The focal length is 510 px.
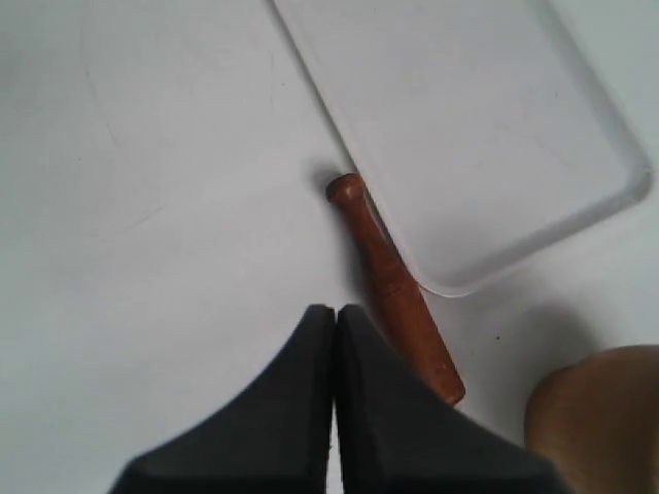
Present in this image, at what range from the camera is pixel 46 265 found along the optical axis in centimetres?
30.1

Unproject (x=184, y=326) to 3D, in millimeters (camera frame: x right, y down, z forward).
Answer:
(-85, 61, 302)

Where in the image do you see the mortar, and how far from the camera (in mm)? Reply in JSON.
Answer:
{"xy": [602, 422], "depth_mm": 236}

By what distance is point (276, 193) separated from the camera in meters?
0.33

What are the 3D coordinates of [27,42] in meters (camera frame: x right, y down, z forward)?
(-0.194, -0.117, 0.330)

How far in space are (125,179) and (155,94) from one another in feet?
0.20

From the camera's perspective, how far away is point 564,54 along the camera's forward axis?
0.39 meters

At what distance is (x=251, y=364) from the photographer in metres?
0.30

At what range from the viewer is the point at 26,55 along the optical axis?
1.074ft

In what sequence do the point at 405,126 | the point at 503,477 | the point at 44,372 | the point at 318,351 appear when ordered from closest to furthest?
the point at 503,477 → the point at 318,351 → the point at 44,372 → the point at 405,126

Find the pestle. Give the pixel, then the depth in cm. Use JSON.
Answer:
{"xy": [393, 289], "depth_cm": 29.7}

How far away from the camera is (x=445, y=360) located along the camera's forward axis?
29.5cm

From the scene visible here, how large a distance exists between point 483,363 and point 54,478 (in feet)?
0.84

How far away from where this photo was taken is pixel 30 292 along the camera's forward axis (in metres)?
0.30

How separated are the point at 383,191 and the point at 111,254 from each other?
175mm

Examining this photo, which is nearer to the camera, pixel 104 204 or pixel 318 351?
pixel 318 351

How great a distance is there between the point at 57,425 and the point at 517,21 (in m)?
0.41

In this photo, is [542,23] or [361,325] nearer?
[361,325]

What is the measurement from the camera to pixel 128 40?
338 mm

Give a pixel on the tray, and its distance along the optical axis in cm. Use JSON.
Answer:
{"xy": [463, 124], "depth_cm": 36.1}
